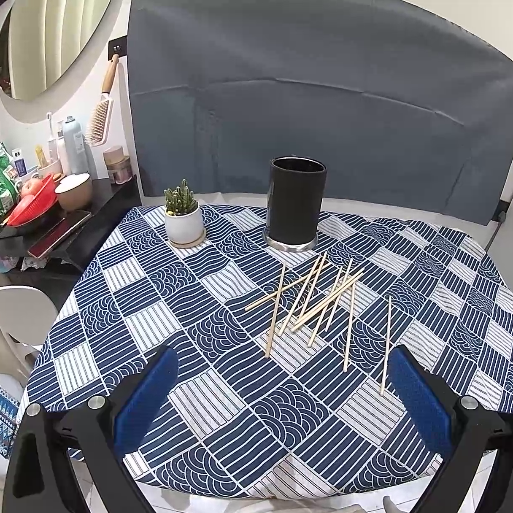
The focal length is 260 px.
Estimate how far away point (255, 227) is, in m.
0.567
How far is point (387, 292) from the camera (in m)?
0.450
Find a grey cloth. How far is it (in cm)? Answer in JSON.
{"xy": [410, 109], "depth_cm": 50.8}
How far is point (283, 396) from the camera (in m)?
0.297
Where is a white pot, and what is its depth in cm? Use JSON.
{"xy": [182, 229], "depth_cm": 46.6}
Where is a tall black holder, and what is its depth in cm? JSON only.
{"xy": [298, 179], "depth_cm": 42.2}
